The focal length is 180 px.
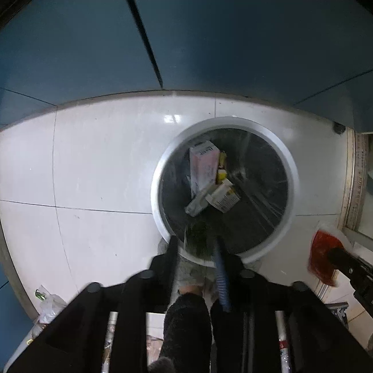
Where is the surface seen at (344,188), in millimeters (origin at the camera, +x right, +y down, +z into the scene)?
(682, -1, 530)

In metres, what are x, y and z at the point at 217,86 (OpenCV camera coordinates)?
(0.071, -0.244, 0.372)

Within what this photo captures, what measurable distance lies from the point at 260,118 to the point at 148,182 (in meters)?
0.420

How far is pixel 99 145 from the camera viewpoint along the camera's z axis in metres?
0.529

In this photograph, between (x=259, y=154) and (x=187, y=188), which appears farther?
(x=187, y=188)

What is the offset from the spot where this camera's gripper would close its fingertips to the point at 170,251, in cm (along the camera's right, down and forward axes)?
(-1.5, -0.2, -3.0)

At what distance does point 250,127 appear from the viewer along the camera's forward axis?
268 mm

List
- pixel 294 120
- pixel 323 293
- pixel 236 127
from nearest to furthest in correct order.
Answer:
pixel 236 127 → pixel 294 120 → pixel 323 293

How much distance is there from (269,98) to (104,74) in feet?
1.336

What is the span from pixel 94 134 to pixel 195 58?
1.414 feet

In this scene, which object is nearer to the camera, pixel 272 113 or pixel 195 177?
pixel 195 177

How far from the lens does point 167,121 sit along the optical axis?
515mm

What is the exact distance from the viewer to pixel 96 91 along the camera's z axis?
0.372m

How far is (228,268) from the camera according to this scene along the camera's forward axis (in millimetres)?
84

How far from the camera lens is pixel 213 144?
365mm

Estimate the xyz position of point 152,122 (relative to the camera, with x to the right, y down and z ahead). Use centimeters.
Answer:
(-10.6, -20.0, 51.5)

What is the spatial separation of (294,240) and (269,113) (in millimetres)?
487

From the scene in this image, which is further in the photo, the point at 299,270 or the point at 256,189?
the point at 299,270

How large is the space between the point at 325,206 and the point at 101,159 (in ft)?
2.853

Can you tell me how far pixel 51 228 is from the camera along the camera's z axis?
587mm

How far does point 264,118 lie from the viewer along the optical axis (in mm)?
504

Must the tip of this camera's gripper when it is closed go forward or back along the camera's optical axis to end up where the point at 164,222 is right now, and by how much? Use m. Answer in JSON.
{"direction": "forward", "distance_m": 0.180}

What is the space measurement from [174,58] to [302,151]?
51.8cm

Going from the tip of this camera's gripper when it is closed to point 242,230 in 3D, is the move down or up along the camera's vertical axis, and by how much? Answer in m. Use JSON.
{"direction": "down", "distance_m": 0.053}

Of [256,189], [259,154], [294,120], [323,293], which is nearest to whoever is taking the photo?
[259,154]

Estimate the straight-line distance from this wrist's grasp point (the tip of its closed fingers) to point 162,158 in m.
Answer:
0.188

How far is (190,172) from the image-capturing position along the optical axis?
1.317 feet
